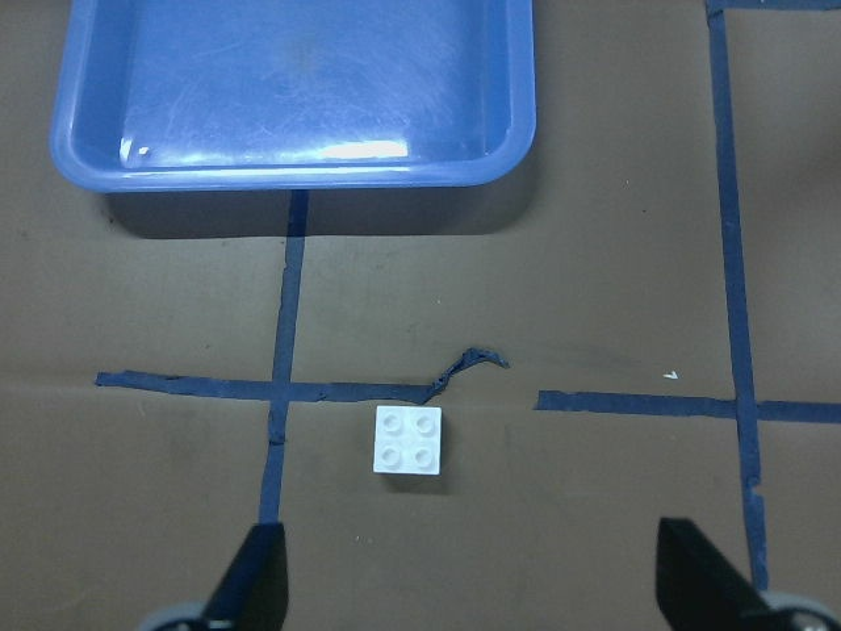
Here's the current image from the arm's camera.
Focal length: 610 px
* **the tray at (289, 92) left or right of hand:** Left.
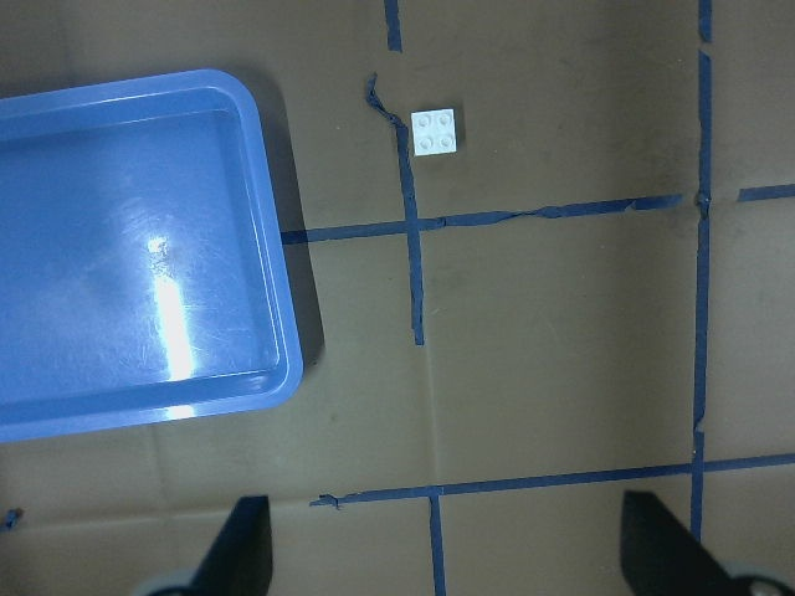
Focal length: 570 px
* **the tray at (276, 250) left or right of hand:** Left.
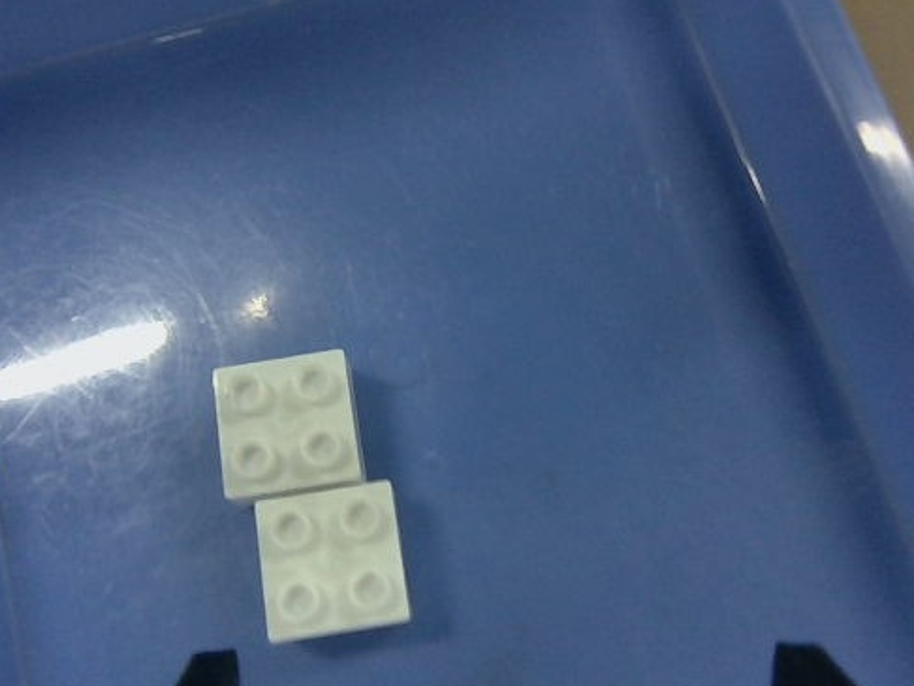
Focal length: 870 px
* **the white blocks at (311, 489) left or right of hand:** Left.
